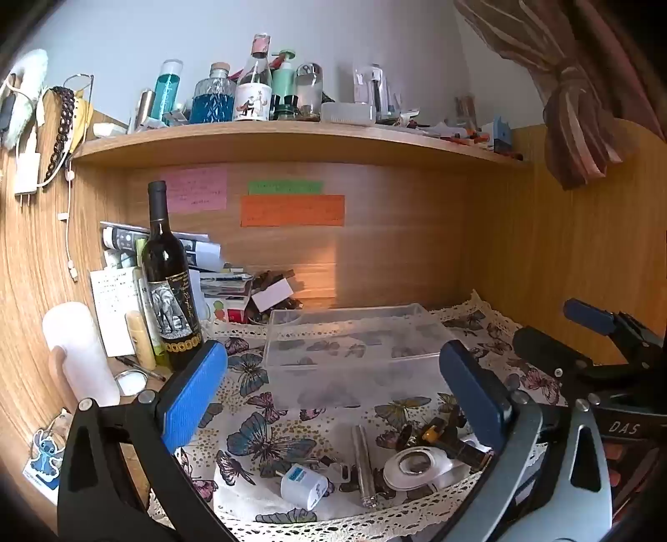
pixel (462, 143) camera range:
31 centimeters
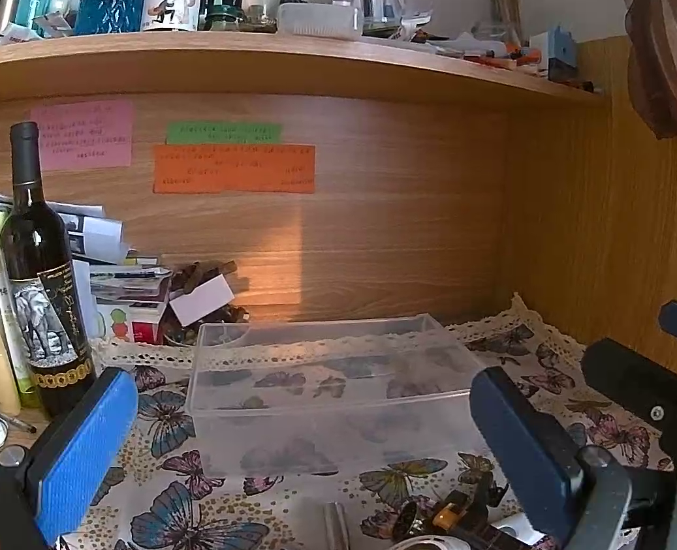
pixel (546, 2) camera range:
47 centimeters
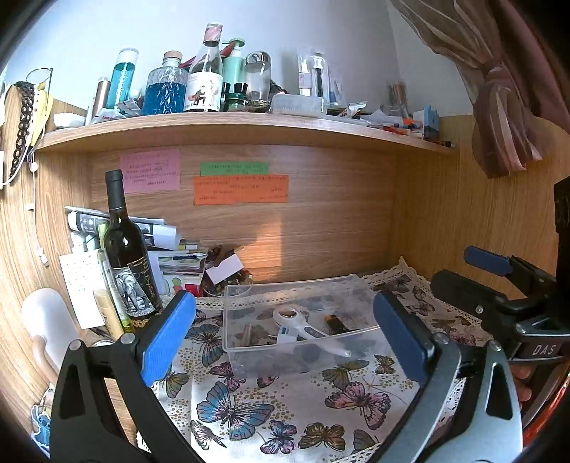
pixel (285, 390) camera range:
23 centimeters
